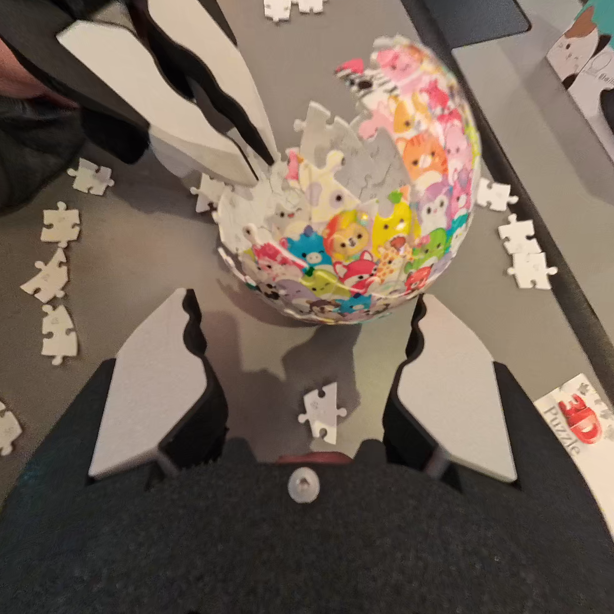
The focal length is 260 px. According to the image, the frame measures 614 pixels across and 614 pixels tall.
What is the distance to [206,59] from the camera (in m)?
0.131

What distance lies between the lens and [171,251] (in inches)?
8.22

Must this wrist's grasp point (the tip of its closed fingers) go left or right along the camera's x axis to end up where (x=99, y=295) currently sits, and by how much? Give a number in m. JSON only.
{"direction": "left", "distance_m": 0.161}

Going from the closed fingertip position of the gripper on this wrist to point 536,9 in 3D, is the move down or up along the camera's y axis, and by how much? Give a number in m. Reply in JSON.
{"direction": "up", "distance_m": 0.301}

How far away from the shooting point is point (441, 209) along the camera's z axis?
8.7 cm

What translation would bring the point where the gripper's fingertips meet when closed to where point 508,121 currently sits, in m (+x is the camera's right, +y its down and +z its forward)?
(0.188, -0.162, 0.097)

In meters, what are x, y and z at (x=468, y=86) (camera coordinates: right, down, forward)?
(0.156, -0.213, 0.248)

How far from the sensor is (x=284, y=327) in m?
0.197

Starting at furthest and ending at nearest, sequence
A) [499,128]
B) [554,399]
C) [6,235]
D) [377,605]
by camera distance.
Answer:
[499,128]
[6,235]
[554,399]
[377,605]

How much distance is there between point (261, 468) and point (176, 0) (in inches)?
7.86

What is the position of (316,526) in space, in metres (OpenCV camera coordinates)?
(0.002, 0.037, 0.044)

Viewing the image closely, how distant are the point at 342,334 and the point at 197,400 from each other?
5.49 inches

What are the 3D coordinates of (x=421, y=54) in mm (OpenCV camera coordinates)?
(41, -89, 91)

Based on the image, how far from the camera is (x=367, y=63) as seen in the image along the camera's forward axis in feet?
0.829

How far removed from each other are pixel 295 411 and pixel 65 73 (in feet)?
0.686

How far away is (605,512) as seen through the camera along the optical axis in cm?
17.2

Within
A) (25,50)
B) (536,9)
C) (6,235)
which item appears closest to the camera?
(25,50)

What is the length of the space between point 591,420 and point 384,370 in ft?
0.493

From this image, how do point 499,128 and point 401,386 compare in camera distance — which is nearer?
point 401,386

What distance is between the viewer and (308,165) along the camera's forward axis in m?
0.103

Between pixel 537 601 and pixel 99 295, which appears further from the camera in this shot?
pixel 99 295

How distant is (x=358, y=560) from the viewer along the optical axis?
41mm

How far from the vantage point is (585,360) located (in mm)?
194

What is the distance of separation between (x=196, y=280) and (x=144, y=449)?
0.164 m

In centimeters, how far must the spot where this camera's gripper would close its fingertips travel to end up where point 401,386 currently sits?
8.2

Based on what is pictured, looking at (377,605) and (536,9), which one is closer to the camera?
(377,605)

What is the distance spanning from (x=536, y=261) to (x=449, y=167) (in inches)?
7.27
